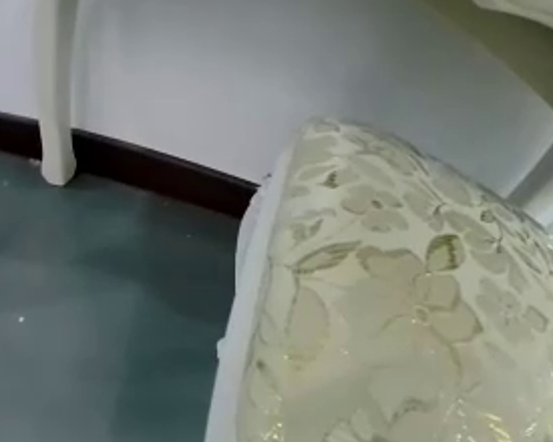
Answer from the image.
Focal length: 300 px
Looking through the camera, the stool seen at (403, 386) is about 8.1cm away.
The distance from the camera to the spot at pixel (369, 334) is 9.3cm.
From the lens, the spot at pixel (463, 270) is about 11.5cm away.
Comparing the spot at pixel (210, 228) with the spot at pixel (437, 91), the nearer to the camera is the spot at pixel (437, 91).
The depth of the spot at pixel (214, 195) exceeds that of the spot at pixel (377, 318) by 57.8cm.
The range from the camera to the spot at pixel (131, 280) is 52.4cm.
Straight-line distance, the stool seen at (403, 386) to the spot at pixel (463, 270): 6.4cm.
